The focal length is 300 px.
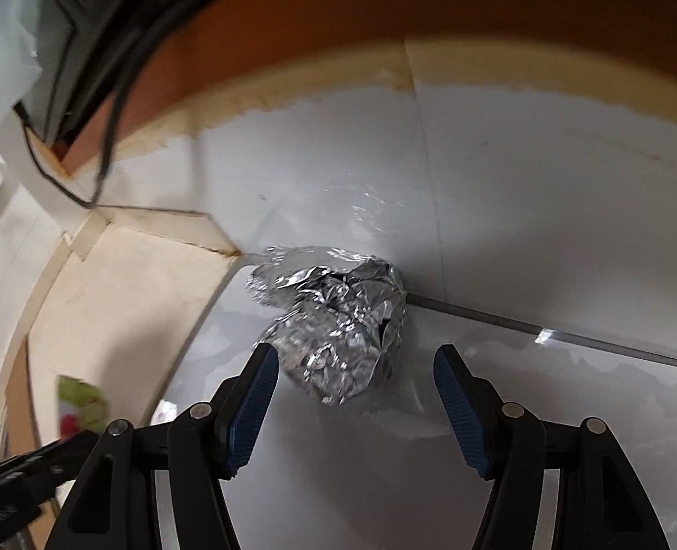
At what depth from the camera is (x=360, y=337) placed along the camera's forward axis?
0.401 feet

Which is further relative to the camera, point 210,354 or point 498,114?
point 210,354

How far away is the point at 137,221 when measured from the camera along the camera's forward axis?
0.284 m

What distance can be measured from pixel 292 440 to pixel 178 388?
91 mm

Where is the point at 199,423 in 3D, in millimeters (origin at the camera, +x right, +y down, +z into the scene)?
(-38, 40, 69)

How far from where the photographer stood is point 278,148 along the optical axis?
0.109 m

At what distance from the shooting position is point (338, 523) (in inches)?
4.10

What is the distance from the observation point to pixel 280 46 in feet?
0.219

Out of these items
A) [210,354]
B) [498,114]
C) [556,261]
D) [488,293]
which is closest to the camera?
[498,114]

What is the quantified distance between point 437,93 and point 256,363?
10.0 centimetres

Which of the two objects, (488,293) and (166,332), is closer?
(488,293)

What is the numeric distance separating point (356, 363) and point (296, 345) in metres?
0.026

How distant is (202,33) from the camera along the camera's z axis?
69mm

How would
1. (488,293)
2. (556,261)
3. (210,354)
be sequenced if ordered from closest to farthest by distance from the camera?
1. (556,261)
2. (488,293)
3. (210,354)

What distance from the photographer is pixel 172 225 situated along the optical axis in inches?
9.35

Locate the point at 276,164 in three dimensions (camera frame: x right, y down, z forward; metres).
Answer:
(-0.026, -0.046, 0.119)

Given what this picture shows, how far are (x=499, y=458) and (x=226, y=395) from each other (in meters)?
0.079

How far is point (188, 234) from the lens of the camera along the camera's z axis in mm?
234

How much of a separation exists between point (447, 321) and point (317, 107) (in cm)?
11.3

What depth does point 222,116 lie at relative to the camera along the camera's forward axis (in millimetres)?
105

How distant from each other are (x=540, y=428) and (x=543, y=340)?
0.248 ft

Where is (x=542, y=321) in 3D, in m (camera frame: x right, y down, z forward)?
(0.097, 0.022, 0.121)

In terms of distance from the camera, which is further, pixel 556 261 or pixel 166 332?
pixel 166 332
